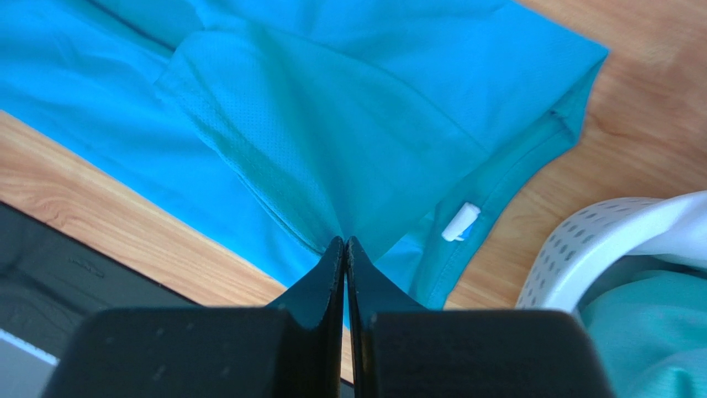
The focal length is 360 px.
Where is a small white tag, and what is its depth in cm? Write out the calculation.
Location: (467, 214)
Opposite edges: (449, 241), (473, 205)
Size in pixels = sqrt((473 - 449)**2 + (241 - 205)**2) = 43 px
True size ~ 2.8 cm
Distance = focal length * true size / size in pixels = 360 * 2.8 / 43 = 23.4 cm
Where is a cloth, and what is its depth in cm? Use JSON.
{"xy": [362, 75], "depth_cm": 22.2}
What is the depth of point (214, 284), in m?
0.281
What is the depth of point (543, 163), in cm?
22.1
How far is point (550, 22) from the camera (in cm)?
20.1
